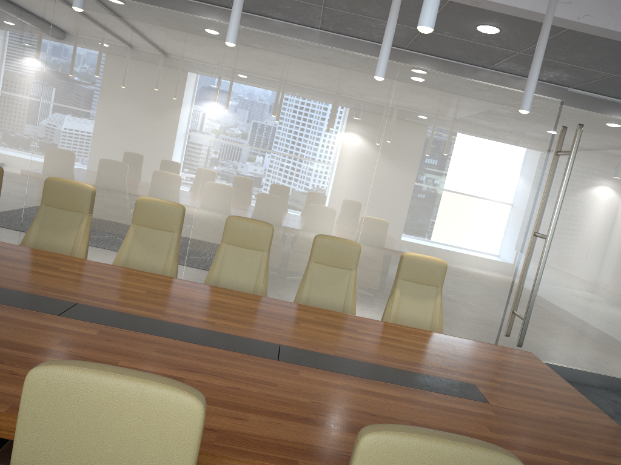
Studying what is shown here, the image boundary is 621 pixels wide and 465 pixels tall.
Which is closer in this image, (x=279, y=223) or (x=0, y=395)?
(x=0, y=395)

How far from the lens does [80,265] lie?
3.97 metres

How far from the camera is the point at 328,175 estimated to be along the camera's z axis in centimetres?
643

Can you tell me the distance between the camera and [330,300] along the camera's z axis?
186 inches

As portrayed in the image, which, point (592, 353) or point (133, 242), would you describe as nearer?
point (133, 242)

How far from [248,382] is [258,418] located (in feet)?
1.15

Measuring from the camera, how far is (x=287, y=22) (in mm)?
6134

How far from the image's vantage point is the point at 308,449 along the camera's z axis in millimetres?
2120

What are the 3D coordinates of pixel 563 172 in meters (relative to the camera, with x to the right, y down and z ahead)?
(3.06, -0.72, 6.51)

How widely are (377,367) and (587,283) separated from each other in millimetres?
4642

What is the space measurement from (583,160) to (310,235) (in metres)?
3.42

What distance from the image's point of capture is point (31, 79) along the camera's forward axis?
6.22 m

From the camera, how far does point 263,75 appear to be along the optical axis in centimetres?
626

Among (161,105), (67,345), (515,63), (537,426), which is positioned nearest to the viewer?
(67,345)

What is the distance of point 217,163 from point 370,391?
4172 millimetres

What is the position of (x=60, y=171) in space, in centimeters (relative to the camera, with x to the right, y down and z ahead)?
(-295, -72, 637)

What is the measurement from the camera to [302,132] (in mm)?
6355

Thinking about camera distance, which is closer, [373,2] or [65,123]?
[373,2]

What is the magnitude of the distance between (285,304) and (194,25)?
375 cm

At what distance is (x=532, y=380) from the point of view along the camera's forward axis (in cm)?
361

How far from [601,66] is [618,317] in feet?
10.8

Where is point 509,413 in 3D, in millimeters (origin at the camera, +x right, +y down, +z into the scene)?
(1089, 993, 2949)

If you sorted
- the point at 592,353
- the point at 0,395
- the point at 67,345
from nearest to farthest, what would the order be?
1. the point at 0,395
2. the point at 67,345
3. the point at 592,353
